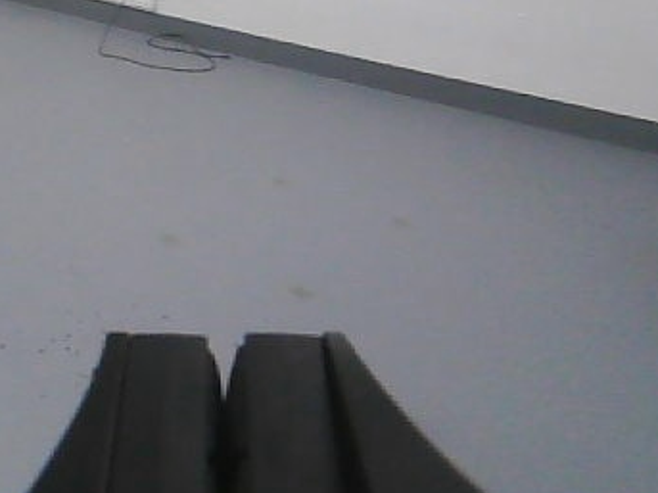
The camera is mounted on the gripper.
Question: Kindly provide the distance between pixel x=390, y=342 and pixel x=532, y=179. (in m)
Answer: Looks like 1.019m.

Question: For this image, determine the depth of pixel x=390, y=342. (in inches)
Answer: The camera is 73.0in from pixel x=390, y=342.

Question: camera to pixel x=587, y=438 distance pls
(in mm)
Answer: About 1655mm from the camera.

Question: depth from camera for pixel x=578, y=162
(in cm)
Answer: It's about 285.3cm away.

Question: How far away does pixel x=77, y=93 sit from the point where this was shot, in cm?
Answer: Somewhere near 302.5cm.

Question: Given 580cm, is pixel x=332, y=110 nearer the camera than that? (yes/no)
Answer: yes

